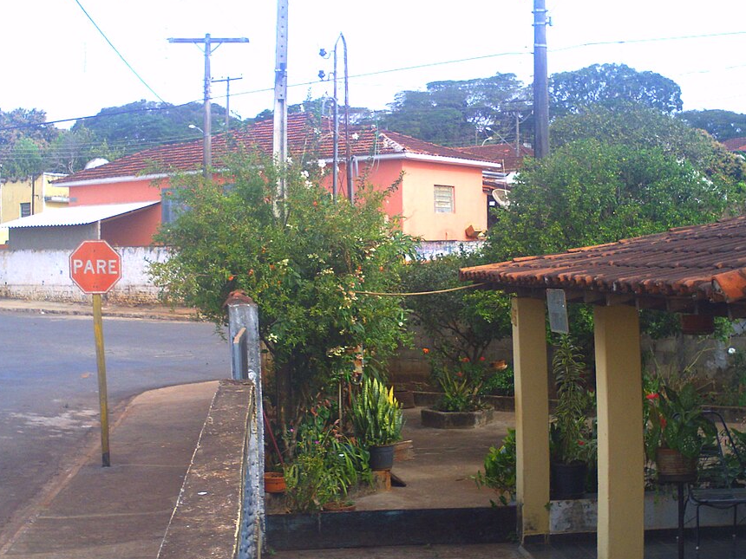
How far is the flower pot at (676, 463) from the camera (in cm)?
630.9
